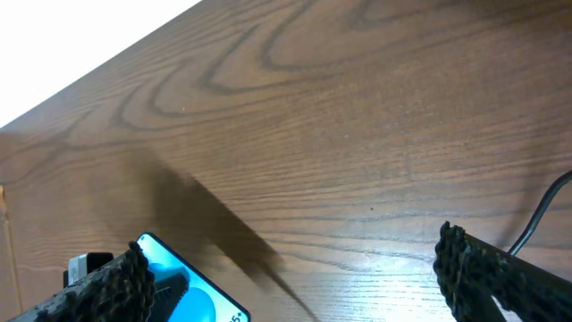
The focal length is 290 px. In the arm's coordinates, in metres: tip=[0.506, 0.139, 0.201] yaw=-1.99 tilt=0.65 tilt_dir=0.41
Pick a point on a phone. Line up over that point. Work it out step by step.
Phone: at (191, 300)
Going straight down, the gripper lands at: (389, 195)
Gap right in the picture ≈ -0.179 m
Gap up in the picture ≈ -0.114 m
Picture right, in the arm's axes = (cos(yaw), sin(yaw)) = (cos(-1.99), sin(-1.99)) = (-0.407, -0.913)
Picture up, in the arm's axes = (-sin(yaw), cos(yaw)) = (0.913, -0.407)
Move = gap right × picture right + gap up × picture up = -0.179 × (-0.407, -0.913) + (-0.114) × (0.913, -0.407) = (-0.031, 0.210) m
New position = tip + move = (0.506, 0.139) + (-0.031, 0.210) = (0.475, 0.349) m
Distance to move = √((-0.031)² + 0.210²) = 0.212 m
Lined up before the move (within 0.02 m)? 0.212 ≥ 0.02, so no
